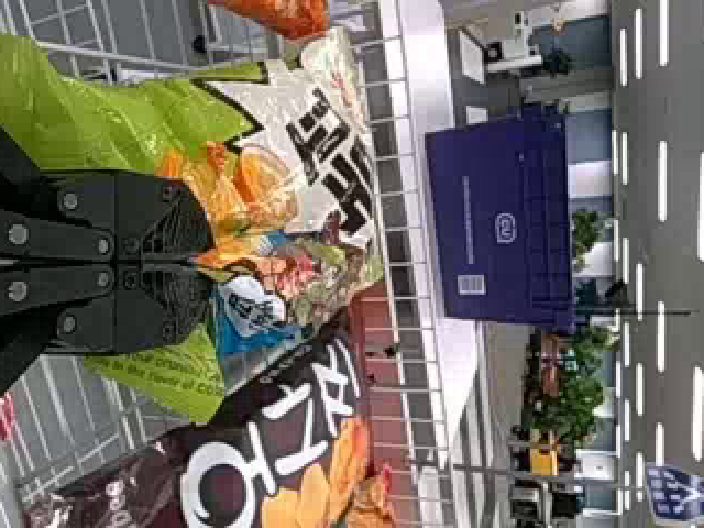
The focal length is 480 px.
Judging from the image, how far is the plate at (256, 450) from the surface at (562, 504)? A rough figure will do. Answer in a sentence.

I don't see any plate in this image.

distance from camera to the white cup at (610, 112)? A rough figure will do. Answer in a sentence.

I can't find the white cup in this picture.

does the purple box at (502, 192) exceed 200 centimeters in distance from the camera

no

